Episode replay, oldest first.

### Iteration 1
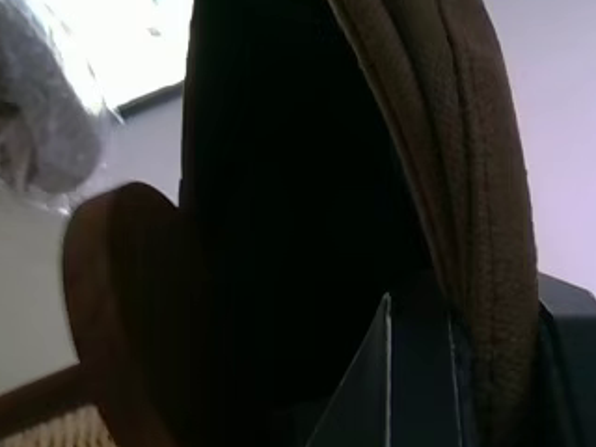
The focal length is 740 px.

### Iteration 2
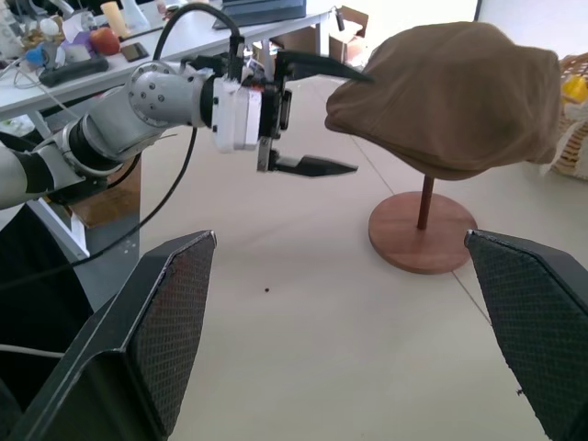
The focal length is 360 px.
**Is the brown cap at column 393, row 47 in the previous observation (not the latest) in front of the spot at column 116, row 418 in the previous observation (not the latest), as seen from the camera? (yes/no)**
Yes

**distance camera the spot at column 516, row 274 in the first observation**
Along the camera's viewing axis, the spot at column 516, row 274 in the first observation is 7.2cm out.

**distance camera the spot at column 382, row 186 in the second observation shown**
The spot at column 382, row 186 in the second observation shown appears at a camera distance of 55.8cm.

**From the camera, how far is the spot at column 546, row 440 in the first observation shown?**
The spot at column 546, row 440 in the first observation shown lies at roughly 6.6cm from the camera.

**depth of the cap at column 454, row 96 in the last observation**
From the lens, the cap at column 454, row 96 in the last observation is about 32.7cm away.

